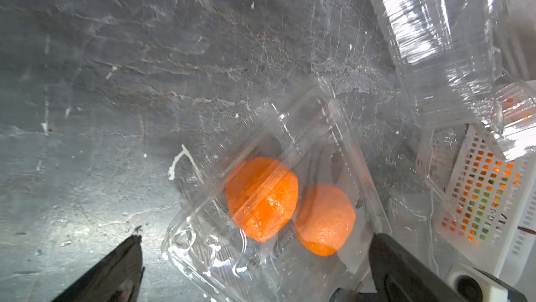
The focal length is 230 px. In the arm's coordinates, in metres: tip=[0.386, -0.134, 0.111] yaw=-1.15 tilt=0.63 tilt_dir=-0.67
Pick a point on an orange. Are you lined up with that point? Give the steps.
Orange: pixel (262, 187)
Spot straight below the gripper: (188, 170)
Offset right in the picture ≈ 0.046 m
Offset up in the picture ≈ -0.013 m
Picture right, in the arm's axes = (cos(yaw), sin(yaw)) = (cos(-1.15), sin(-1.15)) = (0.408, -0.913)
Picture up, in the arm's axes = (-sin(yaw), cos(yaw)) = (0.913, 0.408)
Move = offset right · picture right + offset up · picture up = 0.046 · (0.408, -0.913) + (-0.013) · (0.913, 0.408) = (0.007, -0.047) m
New position = tip + move = (0.386, -0.134) + (0.007, -0.047) = (0.393, -0.181) m
Distance to move = √(0.007² + (-0.047)²) = 0.048 m
Lined up (within 0.02 m)? 0.048 ≥ 0.02, so no
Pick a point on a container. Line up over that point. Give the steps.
Container: pixel (269, 280)
Spot straight below the gripper: (188, 170)
Offset right in the picture ≈ 0.077 m
Offset up in the picture ≈ -0.133 m
Picture right, in the arm's axes = (cos(yaw), sin(yaw)) = (cos(-1.15), sin(-1.15)) = (0.408, -0.913)
Picture up, in the arm's axes = (-sin(yaw), cos(yaw)) = (0.913, 0.408)
Move = offset right · picture right + offset up · picture up = 0.077 · (0.408, -0.913) + (-0.133) · (0.913, 0.408) = (-0.090, -0.125) m
New position = tip + move = (0.386, -0.134) + (-0.090, -0.125) = (0.296, -0.259) m
Distance to move = √((-0.090)² + (-0.125)²) = 0.154 m
Already lined up (within 0.02 m)? 0.154 ≥ 0.02, so no
